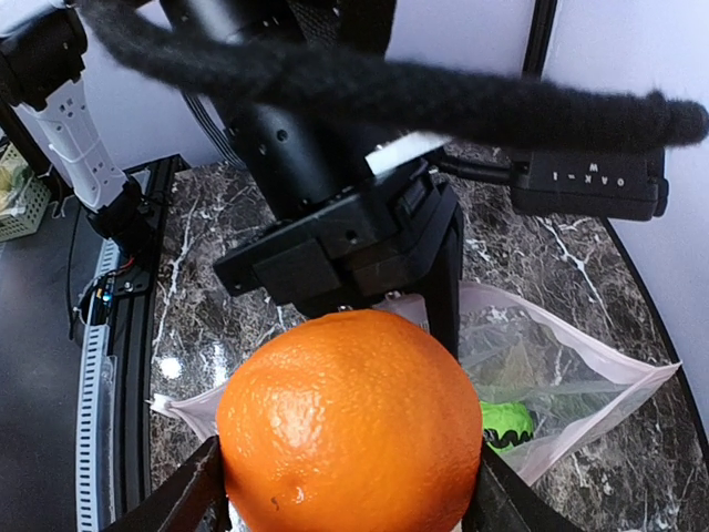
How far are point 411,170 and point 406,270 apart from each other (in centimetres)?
3.5

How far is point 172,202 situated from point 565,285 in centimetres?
64.1

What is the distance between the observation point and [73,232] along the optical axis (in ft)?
1.98

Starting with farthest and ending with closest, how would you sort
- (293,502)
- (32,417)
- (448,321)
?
1. (32,417)
2. (448,321)
3. (293,502)

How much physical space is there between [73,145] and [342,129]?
0.38 meters

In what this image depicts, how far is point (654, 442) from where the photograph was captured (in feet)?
1.08

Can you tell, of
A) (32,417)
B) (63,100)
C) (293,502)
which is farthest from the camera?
(32,417)

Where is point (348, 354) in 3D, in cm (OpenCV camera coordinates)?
(0.1, 1.9, 8.1)

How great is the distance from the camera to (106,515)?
34.0cm

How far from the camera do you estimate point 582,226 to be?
1.675 feet

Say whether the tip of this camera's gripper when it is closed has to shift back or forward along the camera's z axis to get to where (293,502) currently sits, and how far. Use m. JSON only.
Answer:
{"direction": "back", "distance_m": 0.024}

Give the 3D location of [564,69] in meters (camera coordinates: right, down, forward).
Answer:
(0.399, -0.357, 0.544)

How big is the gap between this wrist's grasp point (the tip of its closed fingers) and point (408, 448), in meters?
0.03

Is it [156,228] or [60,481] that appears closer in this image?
[60,481]

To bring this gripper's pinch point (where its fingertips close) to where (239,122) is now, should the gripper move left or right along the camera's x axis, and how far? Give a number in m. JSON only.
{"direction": "left", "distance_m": 0.036}

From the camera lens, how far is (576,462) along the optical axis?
340mm

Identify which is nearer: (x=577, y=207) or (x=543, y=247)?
(x=577, y=207)

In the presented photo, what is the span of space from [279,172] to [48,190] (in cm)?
82.1

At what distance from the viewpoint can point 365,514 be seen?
0.219 feet

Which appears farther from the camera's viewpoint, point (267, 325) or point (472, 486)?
point (267, 325)

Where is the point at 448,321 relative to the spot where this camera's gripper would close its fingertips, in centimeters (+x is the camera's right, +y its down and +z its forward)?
(3.9, -3.1, 4.5)

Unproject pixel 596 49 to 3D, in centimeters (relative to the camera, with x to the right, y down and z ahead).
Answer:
(40.4, -34.8, 44.6)

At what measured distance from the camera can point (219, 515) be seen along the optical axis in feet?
0.27

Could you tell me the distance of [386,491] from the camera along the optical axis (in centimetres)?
6.7

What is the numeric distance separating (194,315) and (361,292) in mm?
439

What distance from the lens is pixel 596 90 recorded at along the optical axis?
47.9 centimetres

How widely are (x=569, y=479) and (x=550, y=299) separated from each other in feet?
0.76
